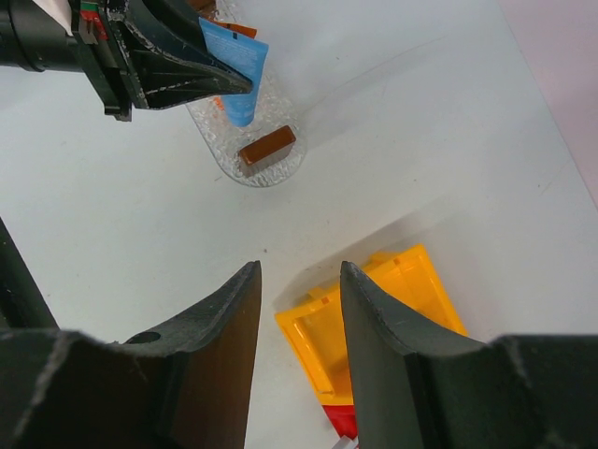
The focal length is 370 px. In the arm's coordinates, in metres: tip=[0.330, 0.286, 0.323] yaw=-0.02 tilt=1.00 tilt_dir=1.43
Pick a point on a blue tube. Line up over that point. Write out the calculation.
Blue tube: pixel (237, 50)
Spot straight below the gripper: (261, 264)
Offset right in the picture ≈ -0.027 m
Offset up in the picture ≈ 0.142 m
Picture right, in the arm's axes = (cos(yaw), sin(yaw)) = (cos(-0.02), sin(-0.02)) = (1.000, -0.020)
Picture up, in the arm's axes = (-sin(yaw), cos(yaw)) = (0.020, 1.000)
Move = offset right × picture right + offset up × picture up = -0.027 × (1.000, -0.020) + 0.142 × (0.020, 1.000) = (-0.024, 0.143) m
Goal = tip + move = (0.330, 0.286) + (-0.024, 0.143) = (0.306, 0.429) m
Length of the move = √((-0.024)² + 0.143²) = 0.145 m
Lined up before moving (within 0.02 m)? 0.145 ≥ 0.02, so no
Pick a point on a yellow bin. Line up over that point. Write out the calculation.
Yellow bin: pixel (312, 326)
Spot straight below the gripper: (261, 264)
Offset right in the picture ≈ 0.063 m
Offset up in the picture ≈ -0.077 m
Picture right, in the arm's axes = (cos(yaw), sin(yaw)) = (cos(-0.02), sin(-0.02)) = (1.000, -0.020)
Picture up, in the arm's axes = (-sin(yaw), cos(yaw)) = (0.020, 1.000)
Move = offset right × picture right + offset up × picture up = 0.063 × (1.000, -0.020) + (-0.077) × (0.020, 1.000) = (0.061, -0.078) m
Goal = tip + move = (0.330, 0.286) + (0.061, -0.078) = (0.391, 0.208) m
Length of the move = √(0.061² + (-0.078)²) = 0.099 m
Lined up before moving (within 0.02 m)? 0.099 ≥ 0.02, so no
